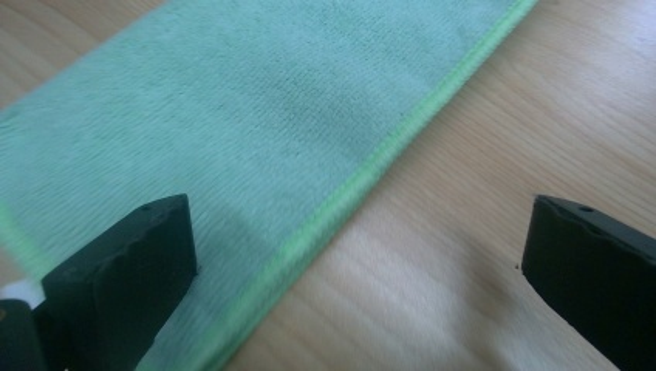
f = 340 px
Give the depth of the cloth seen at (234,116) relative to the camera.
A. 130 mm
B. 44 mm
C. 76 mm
A
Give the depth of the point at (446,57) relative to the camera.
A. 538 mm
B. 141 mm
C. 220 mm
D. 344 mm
B
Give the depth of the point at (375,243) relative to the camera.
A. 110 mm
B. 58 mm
A
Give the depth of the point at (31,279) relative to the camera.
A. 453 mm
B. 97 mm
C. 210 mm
B
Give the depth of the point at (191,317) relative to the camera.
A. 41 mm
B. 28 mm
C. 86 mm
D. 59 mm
C
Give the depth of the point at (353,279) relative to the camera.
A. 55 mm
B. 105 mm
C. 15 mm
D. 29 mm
B
